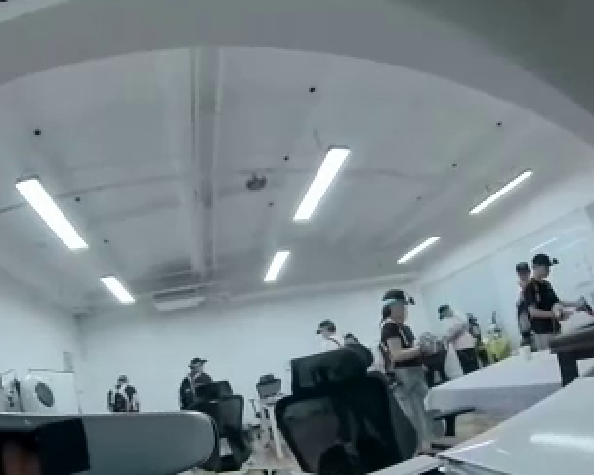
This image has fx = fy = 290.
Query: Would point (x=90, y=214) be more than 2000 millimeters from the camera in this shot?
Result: yes
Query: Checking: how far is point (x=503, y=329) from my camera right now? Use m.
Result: 4.379 meters
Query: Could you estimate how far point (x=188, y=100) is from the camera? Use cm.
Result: 245.8 centimeters
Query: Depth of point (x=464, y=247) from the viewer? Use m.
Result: 5.543 meters
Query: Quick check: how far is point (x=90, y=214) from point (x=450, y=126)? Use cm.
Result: 468.0 centimeters
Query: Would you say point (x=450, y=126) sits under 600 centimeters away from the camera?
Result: yes
